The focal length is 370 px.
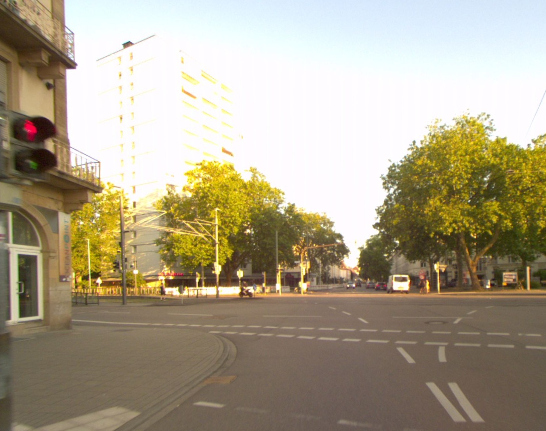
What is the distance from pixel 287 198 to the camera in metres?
66.7

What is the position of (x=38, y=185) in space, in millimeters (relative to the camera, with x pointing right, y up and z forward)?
(-1926, 208, 3628)

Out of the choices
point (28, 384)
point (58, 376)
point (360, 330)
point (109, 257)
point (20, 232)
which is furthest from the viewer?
point (109, 257)

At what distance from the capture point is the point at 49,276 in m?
12.5

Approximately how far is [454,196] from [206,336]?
37.3m

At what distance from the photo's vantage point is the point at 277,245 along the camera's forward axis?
55.1m

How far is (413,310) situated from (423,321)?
12.7 ft

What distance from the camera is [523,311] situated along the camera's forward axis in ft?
44.6

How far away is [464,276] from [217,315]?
3612 centimetres

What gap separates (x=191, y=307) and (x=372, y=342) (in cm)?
1775

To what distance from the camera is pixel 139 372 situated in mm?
7138

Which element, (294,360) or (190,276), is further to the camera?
(190,276)

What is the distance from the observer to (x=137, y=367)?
7532 millimetres

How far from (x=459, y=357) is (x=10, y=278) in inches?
535

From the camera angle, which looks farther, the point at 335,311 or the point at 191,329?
the point at 335,311

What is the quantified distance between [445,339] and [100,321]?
642 inches

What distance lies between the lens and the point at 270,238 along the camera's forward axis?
57.1 metres

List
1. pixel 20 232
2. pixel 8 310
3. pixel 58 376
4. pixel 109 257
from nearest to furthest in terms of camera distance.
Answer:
pixel 58 376, pixel 20 232, pixel 8 310, pixel 109 257

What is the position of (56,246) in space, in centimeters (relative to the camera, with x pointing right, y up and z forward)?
(-652, -107, 1287)

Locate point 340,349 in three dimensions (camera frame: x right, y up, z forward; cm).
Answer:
(165, -321, 852)

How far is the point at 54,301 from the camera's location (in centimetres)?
1253

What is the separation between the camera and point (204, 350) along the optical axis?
9.01 meters
